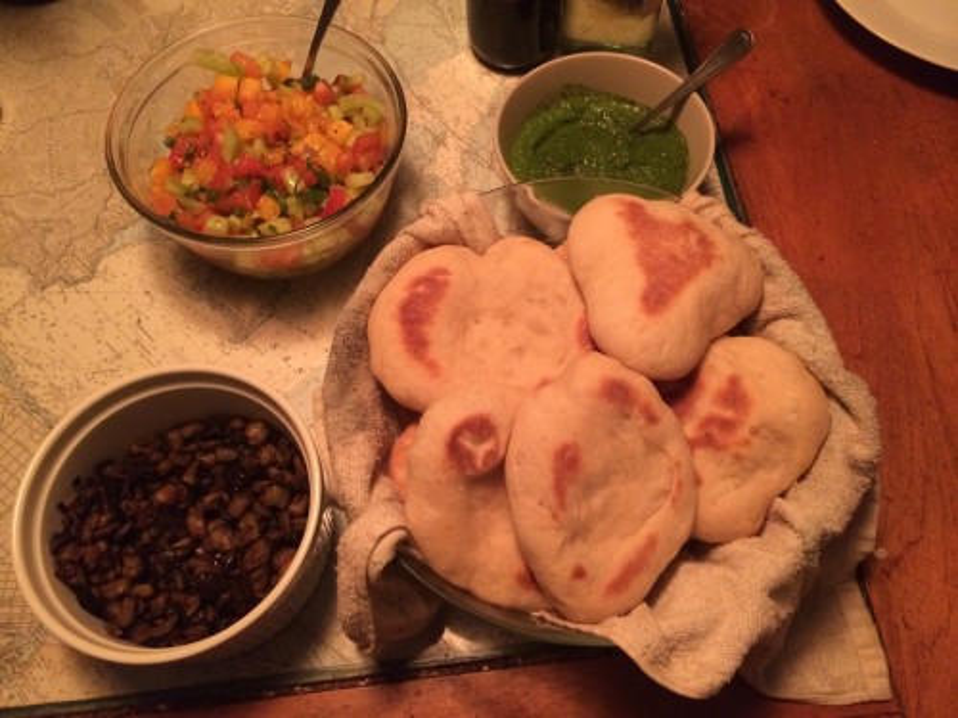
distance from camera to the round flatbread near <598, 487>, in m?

0.555 meters.

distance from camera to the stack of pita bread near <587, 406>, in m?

0.548 meters.

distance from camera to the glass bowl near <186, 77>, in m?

0.803 meters.

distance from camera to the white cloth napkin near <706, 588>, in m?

0.568 meters.

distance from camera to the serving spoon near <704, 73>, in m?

0.756 meters.

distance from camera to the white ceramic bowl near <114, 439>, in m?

0.646 meters.

